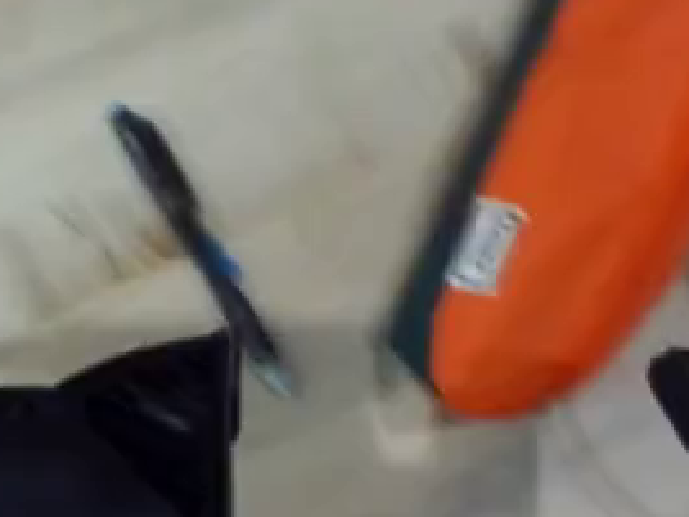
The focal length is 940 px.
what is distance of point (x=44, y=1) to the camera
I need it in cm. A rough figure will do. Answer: 39 centimeters
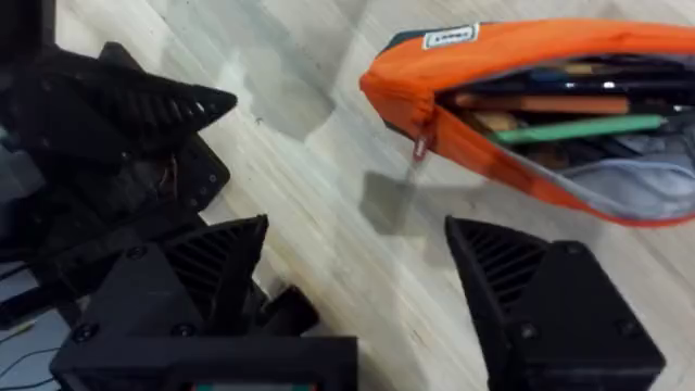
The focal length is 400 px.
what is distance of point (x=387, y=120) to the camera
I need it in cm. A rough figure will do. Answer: 31 centimeters
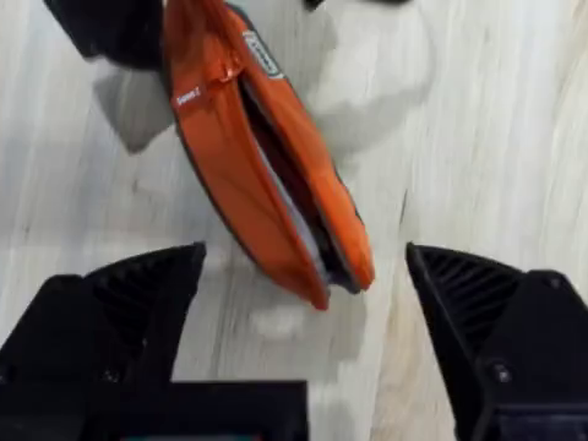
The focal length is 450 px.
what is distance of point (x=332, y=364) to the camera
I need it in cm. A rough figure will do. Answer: 36 centimeters
